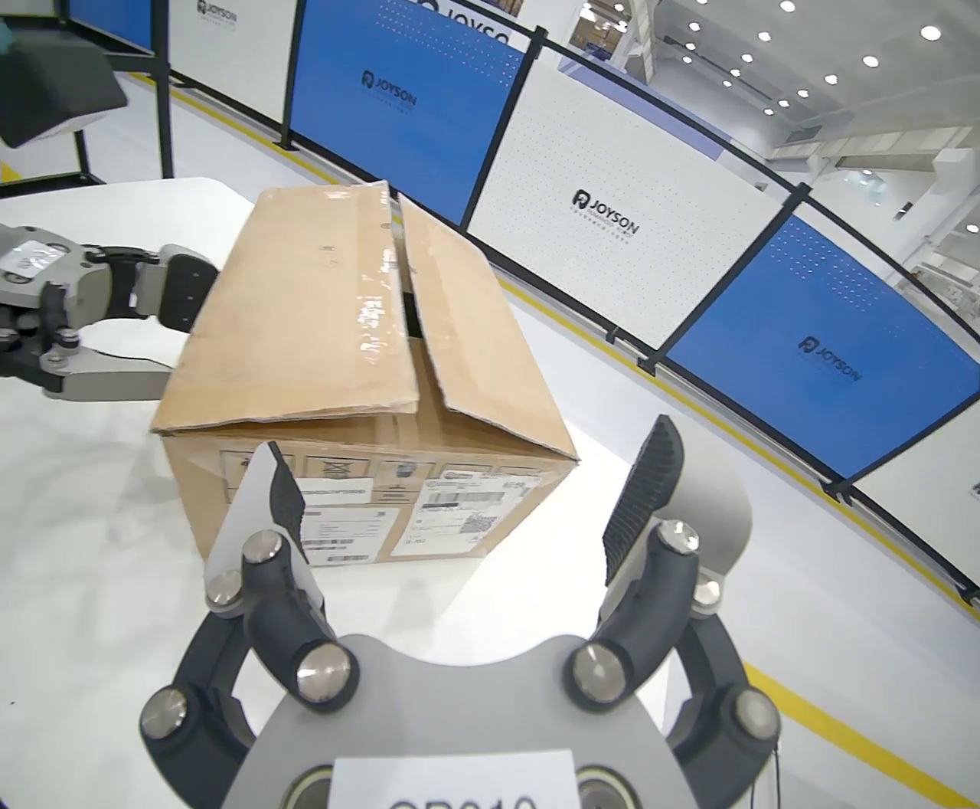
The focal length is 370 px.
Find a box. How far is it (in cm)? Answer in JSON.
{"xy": [416, 484], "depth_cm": 23.7}
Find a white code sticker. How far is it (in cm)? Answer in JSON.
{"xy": [318, 489], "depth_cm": 21.8}
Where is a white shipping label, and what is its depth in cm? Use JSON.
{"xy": [454, 515], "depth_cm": 28.0}
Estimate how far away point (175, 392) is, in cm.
17.7
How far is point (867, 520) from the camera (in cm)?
218.5
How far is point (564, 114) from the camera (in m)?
1.859
